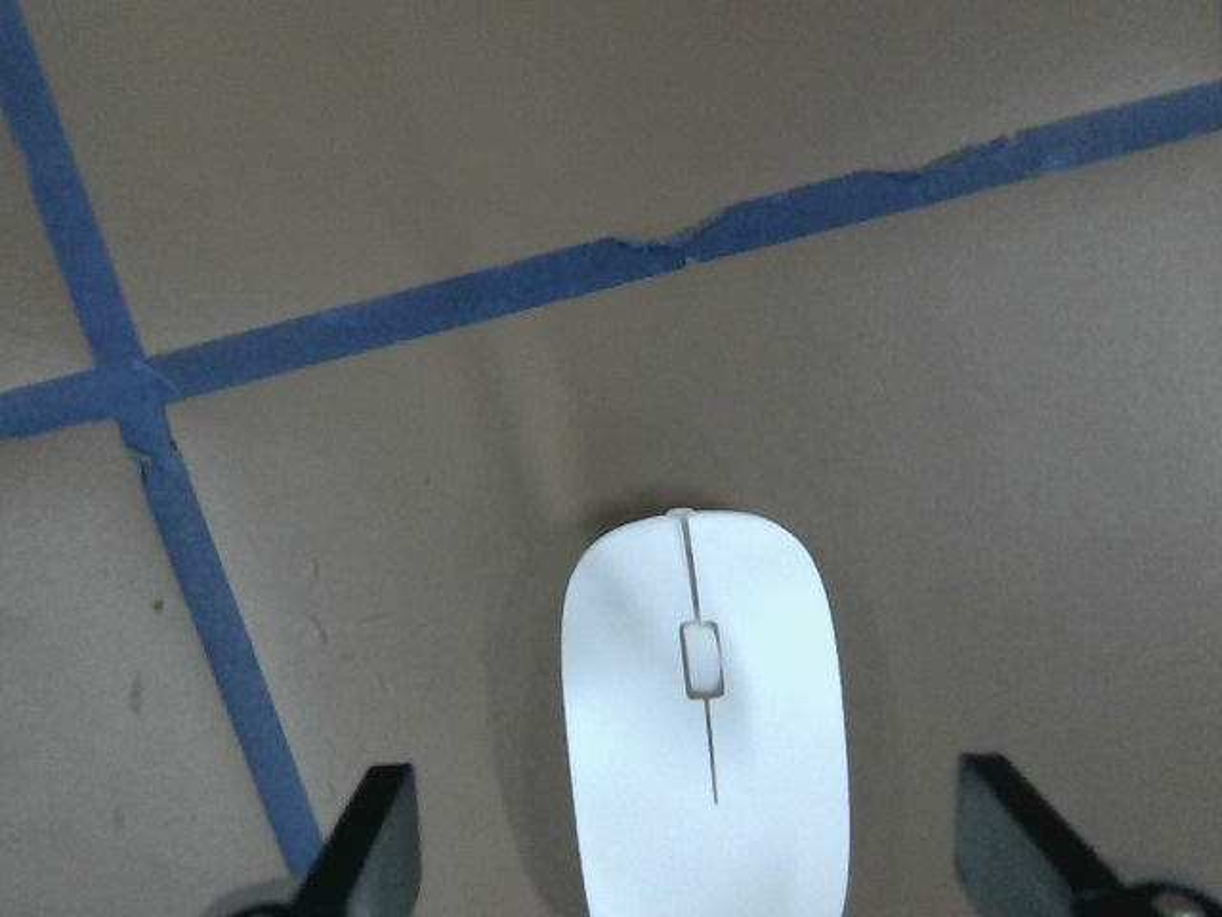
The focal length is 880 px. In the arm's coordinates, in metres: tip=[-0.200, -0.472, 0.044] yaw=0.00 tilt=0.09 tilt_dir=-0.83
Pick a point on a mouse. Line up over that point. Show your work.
Mouse: at (701, 744)
Spot straight below the gripper: (666, 719)
Error right in the image ≈ 0.007 m
Error up in the image ≈ -0.006 m
Image right, in the arm's axes = (cos(yaw), sin(yaw)) = (cos(0.00), sin(0.00)) = (1.000, 0.000)
Image up, in the arm's axes = (-sin(yaw), cos(yaw)) = (0.000, 1.000)
Move = error right × image right + error up × image up = 0.007 × (1.000, 0.000) + (-0.006) × (0.000, 1.000) = (0.007, -0.006) m
Goal = tip + move = (-0.200, -0.472) + (0.007, -0.006) = (-0.193, -0.478) m
Distance to move = √(0.007² + (-0.006)²) = 0.009 m
Lined up before the move (within 0.02 m)? 0.009 < 0.02, so yes
